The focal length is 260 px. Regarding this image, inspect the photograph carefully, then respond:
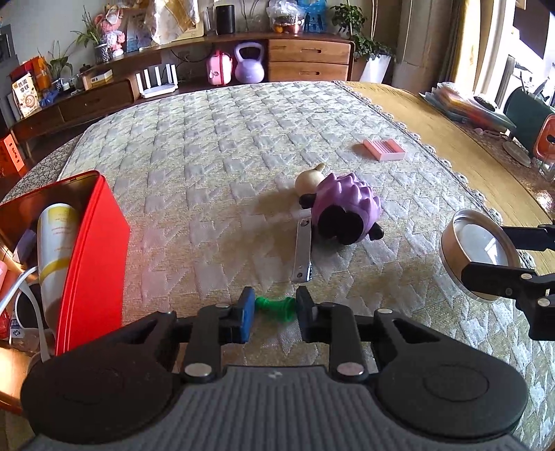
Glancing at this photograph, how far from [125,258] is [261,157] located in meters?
0.18

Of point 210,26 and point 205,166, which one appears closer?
point 205,166

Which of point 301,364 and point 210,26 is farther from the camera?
point 210,26

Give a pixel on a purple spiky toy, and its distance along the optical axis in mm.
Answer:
(341, 204), 174 mm

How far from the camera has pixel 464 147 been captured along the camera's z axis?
33.5 centimetres

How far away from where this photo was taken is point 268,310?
0.16 meters

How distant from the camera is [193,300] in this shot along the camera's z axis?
0.549 ft

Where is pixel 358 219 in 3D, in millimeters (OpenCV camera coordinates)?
(57, -8, 170)

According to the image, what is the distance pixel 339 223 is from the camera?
0.18 m

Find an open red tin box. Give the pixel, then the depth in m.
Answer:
[92,261], 0.131 m

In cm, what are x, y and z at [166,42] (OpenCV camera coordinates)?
(-68.3, -119.2, 121.6)

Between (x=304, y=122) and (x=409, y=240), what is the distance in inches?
8.80

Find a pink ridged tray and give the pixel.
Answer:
(383,149)

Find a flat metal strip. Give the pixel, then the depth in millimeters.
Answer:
(302, 252), 187 millimeters

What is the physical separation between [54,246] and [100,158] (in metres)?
0.22

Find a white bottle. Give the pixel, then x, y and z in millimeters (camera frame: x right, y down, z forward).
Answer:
(56,243), at (-151, 8, 132)

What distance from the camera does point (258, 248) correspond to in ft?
0.65

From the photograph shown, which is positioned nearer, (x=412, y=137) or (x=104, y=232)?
(x=104, y=232)

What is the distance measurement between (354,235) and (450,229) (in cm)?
7.2

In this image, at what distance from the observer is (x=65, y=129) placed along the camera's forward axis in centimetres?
143.6

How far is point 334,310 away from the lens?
0.309 feet

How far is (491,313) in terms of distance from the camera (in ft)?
0.50
